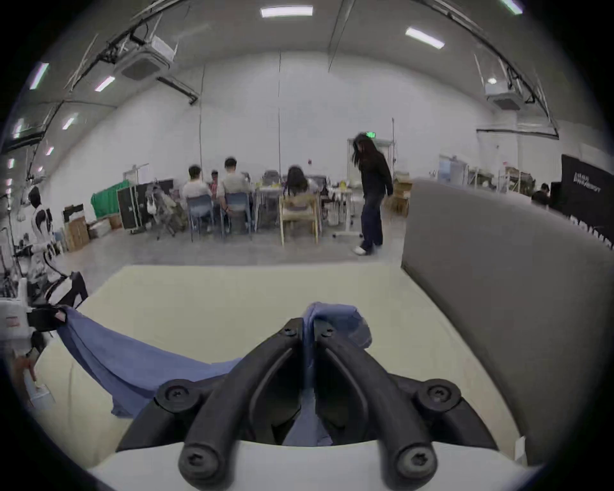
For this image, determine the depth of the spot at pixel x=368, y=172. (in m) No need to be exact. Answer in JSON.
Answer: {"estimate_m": 2.0}
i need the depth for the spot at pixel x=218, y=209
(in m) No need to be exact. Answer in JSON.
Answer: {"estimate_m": 3.0}
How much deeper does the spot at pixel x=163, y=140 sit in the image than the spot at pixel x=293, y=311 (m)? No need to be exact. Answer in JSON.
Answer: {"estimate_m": 3.6}
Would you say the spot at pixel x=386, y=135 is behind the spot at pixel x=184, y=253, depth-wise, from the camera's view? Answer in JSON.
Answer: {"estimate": true}
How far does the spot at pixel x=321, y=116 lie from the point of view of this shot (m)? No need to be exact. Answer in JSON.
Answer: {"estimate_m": 4.6}
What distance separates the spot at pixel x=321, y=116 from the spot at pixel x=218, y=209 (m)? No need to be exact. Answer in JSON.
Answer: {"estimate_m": 4.1}
